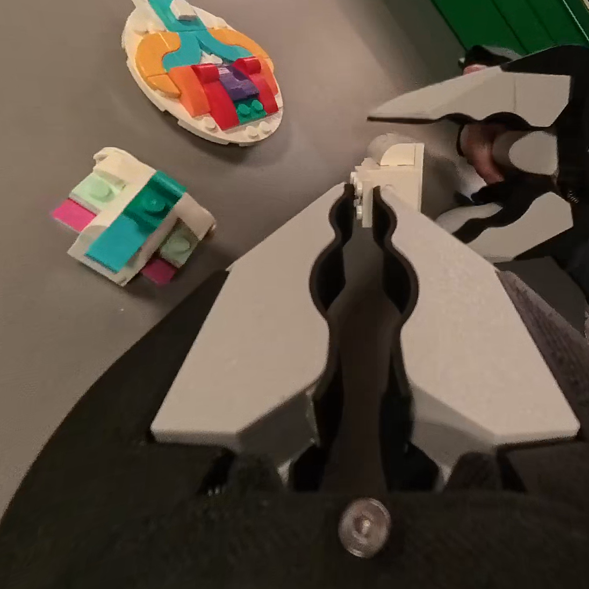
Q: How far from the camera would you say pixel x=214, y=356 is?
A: 8.1 centimeters
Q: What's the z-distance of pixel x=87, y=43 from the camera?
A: 15.1 centimeters
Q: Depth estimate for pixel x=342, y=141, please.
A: 22.1 centimeters
